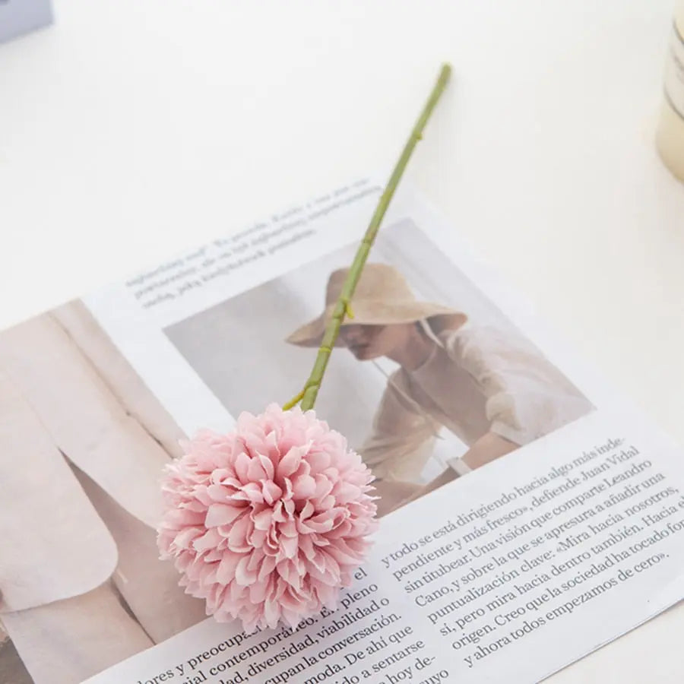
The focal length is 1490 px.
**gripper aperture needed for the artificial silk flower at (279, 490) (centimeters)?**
7.5 centimeters

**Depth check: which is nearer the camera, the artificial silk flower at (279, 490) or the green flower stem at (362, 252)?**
The artificial silk flower

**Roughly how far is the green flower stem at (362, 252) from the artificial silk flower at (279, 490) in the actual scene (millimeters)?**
167 millimeters

